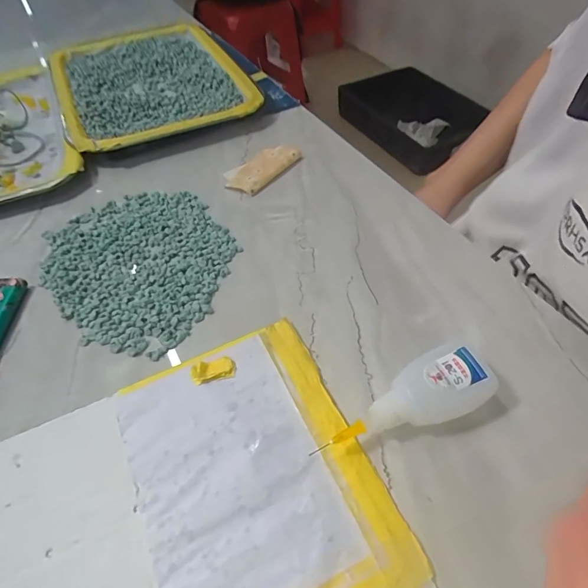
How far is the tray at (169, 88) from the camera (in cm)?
46.4
